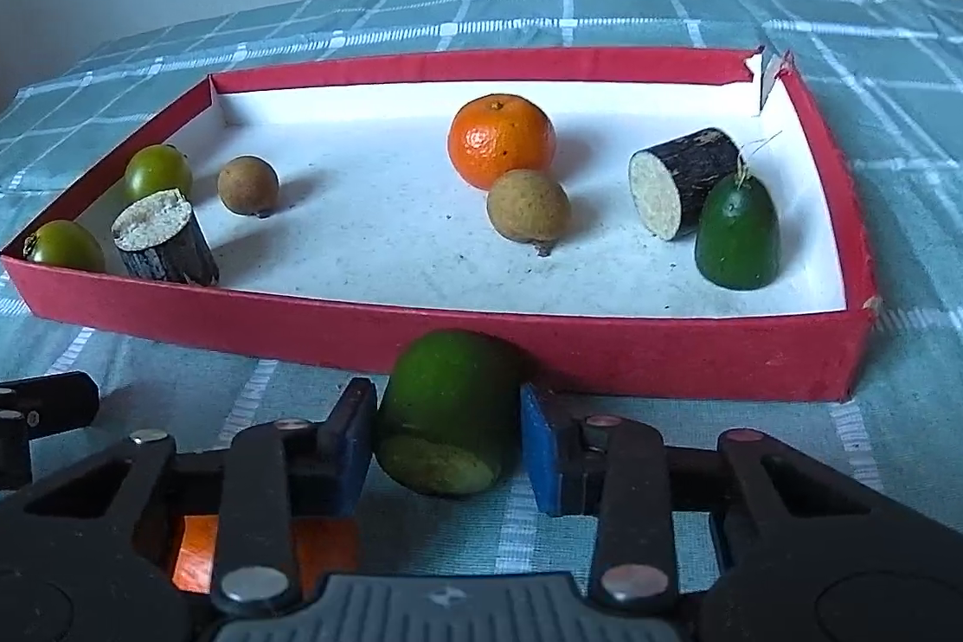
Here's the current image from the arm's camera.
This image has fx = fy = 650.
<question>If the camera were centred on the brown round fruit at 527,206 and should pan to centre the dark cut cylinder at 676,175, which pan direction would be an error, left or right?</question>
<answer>Left</answer>
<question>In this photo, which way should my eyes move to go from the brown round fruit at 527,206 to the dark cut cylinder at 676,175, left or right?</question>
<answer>Right</answer>
